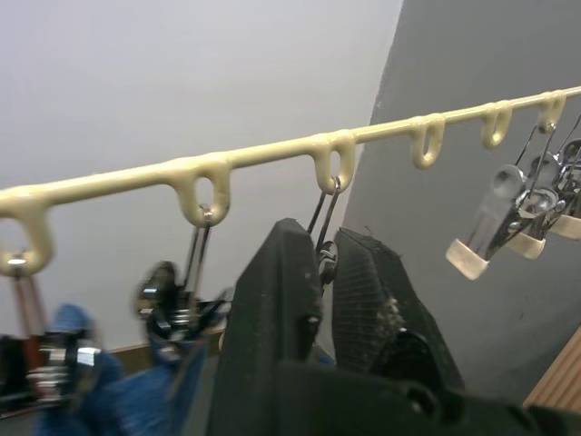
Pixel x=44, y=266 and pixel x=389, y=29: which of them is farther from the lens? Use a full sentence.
Between pixel x=44, y=266 and pixel x=389, y=29, the more distant from the lens is pixel x=389, y=29.

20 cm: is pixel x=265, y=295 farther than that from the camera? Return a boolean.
false

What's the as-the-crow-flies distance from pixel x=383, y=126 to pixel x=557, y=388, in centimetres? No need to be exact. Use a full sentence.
Measured in 3D, the distance from pixel x=383, y=126 to pixel x=557, y=388 is 47 cm.

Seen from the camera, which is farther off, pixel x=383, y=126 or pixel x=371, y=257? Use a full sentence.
In terms of distance to the camera, between pixel x=383, y=126 and pixel x=371, y=257 the larger belongs to pixel x=383, y=126.

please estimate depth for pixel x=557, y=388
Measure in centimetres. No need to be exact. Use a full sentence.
The range from the camera to pixel x=557, y=388 is 41 cm.

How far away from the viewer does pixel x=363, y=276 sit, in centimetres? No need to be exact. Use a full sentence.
The range from the camera to pixel x=363, y=276 is 8 cm.

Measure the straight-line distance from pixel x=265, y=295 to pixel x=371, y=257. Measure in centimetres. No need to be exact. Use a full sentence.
From pixel x=265, y=295 to pixel x=371, y=257 it is 3 cm.

